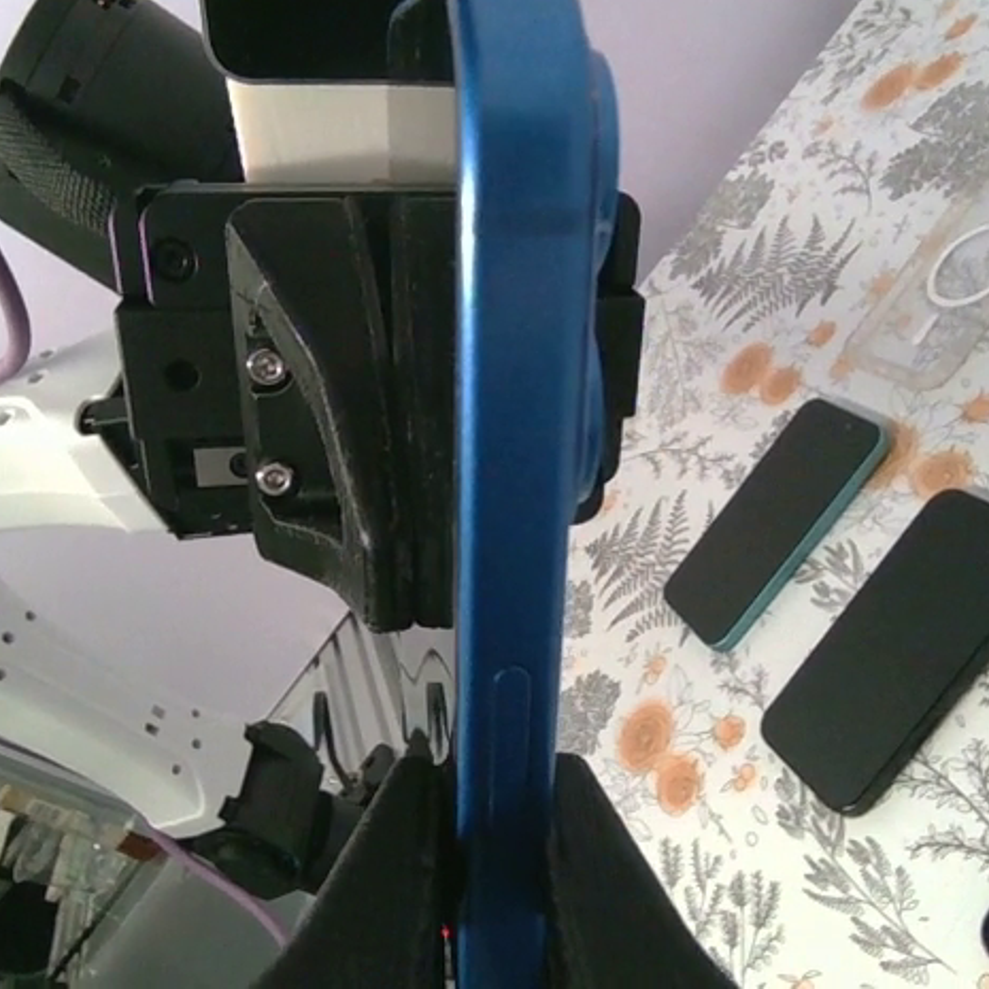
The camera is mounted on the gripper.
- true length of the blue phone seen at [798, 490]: 14.6 centimeters.
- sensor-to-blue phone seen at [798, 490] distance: 49.5 centimeters.
